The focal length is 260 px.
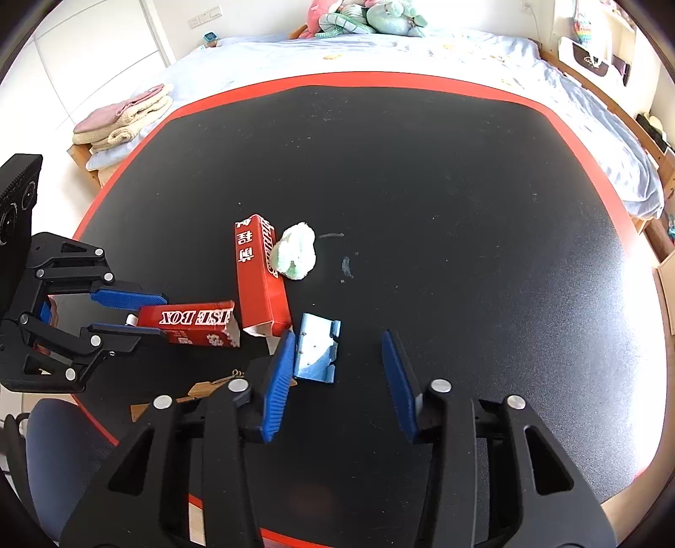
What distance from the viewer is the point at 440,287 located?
0.447 ft

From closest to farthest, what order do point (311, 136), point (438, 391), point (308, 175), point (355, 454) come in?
point (438, 391), point (355, 454), point (308, 175), point (311, 136)

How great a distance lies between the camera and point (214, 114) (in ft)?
1.02

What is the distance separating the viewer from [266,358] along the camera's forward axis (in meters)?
0.10

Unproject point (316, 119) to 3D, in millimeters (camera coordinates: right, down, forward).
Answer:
(-22, -164, 243)

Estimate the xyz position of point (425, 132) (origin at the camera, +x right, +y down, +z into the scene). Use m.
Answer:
(0.084, -0.134, 0.211)

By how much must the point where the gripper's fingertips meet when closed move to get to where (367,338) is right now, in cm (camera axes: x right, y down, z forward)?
(1.4, -0.4, -0.1)

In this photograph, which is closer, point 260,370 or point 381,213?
point 260,370

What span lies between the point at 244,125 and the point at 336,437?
324mm

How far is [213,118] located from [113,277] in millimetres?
290

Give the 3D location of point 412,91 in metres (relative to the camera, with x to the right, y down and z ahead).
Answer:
(0.097, -0.233, 0.264)

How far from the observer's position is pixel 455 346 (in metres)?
0.12

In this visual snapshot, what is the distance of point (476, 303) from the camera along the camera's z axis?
0.421 ft

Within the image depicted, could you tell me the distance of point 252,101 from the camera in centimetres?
30.7

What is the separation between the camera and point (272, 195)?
190mm

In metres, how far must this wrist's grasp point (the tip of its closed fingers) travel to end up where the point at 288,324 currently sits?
0.03

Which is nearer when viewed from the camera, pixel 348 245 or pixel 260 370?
pixel 260 370

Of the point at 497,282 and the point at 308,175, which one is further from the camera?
the point at 308,175

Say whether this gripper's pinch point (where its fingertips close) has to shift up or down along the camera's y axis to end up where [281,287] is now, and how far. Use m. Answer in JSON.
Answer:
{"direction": "up", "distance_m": 0.028}

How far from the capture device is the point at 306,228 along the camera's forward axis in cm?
14.8

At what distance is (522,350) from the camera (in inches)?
4.35

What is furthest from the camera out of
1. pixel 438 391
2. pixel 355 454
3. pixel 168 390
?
pixel 168 390

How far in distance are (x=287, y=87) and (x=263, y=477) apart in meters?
0.44

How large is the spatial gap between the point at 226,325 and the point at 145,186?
0.825ft

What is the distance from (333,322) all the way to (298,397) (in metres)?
0.04

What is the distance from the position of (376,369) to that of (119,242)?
0.895 feet

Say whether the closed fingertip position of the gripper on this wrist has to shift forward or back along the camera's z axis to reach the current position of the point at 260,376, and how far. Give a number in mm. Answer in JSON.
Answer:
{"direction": "back", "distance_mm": 44}
